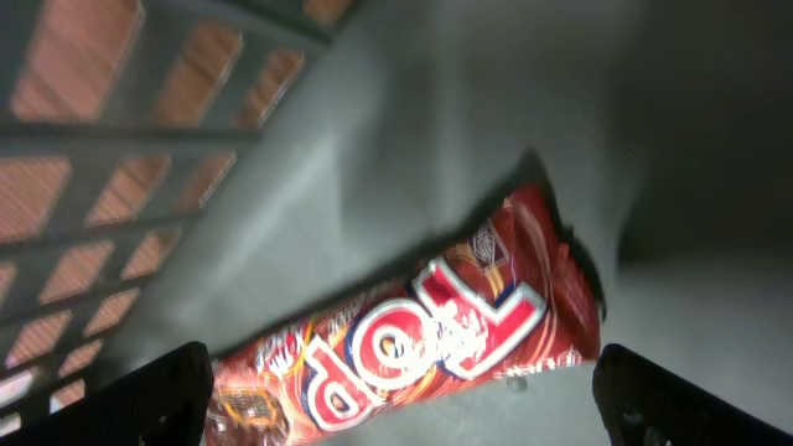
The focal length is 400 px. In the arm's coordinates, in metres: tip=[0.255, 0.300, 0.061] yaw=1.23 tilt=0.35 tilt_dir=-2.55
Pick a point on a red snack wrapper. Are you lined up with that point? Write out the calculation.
Red snack wrapper: at (488, 317)
Going straight down, the gripper lands at: (416, 325)
Error right in the image ≈ 0.020 m
Error up in the image ≈ 0.005 m
Image right, in the arm's axes = (cos(yaw), sin(yaw)) = (cos(1.23), sin(1.23)) = (0.334, 0.942)
Image up, in the arm's axes = (-sin(yaw), cos(yaw)) = (-0.942, 0.334)
Move = error right * image right + error up * image up = 0.020 * (0.334, 0.942) + 0.005 * (-0.942, 0.334) = (0.002, 0.021) m
Target = tip + move = (0.255, 0.300) + (0.002, 0.021) = (0.257, 0.321) m
Distance to move = sqrt(0.002^2 + 0.021^2) = 0.021 m
Lined up (within 0.02 m)? 0.021 >= 0.02, so no
